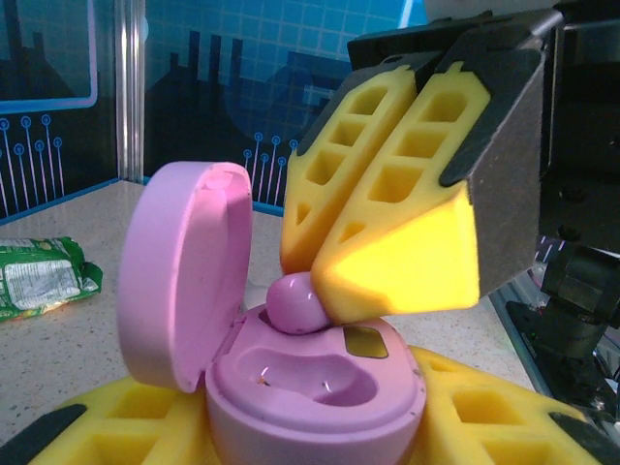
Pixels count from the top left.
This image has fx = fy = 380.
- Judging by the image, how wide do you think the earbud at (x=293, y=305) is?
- roughly 1.2 cm
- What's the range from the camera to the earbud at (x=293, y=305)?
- roughly 7.9 cm
